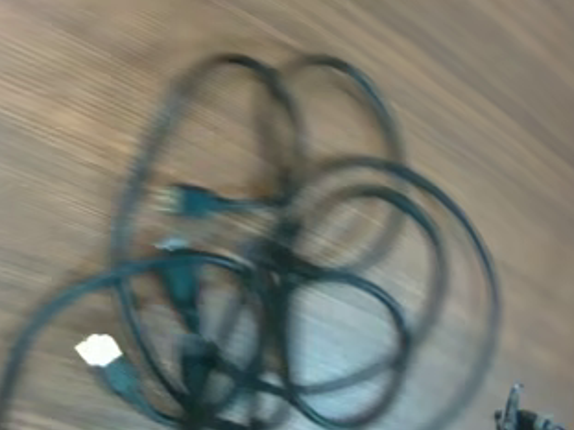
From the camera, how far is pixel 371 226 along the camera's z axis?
375mm

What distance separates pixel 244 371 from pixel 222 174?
0.359 feet

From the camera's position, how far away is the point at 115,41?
0.942ft

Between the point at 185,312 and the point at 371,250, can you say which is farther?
the point at 371,250

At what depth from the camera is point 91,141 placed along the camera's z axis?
281 millimetres

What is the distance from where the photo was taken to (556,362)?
18.67 inches

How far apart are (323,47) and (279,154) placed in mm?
70

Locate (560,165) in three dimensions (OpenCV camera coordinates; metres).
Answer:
(0.204, -0.037, 0.471)

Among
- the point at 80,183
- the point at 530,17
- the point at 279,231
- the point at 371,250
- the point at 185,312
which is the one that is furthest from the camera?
the point at 530,17

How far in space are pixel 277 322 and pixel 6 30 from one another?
0.204 metres

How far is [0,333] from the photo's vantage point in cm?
26.1

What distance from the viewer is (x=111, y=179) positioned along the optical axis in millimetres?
287

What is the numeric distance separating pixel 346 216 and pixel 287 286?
0.057 meters

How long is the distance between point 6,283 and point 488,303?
319mm

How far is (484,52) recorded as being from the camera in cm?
42.4

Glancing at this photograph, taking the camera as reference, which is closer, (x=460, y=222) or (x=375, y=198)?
(x=375, y=198)

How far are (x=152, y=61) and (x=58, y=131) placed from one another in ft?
0.197

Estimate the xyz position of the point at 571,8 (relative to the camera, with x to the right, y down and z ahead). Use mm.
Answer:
(213, -156, 474)

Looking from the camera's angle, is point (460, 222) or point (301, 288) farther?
point (460, 222)

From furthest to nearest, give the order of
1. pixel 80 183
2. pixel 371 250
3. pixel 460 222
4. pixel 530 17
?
pixel 530 17, pixel 460 222, pixel 371 250, pixel 80 183

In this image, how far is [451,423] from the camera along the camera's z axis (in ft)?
1.364

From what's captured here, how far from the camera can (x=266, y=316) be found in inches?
13.21

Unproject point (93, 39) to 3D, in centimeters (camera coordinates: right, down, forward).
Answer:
(-9.3, -8.4, 28.1)
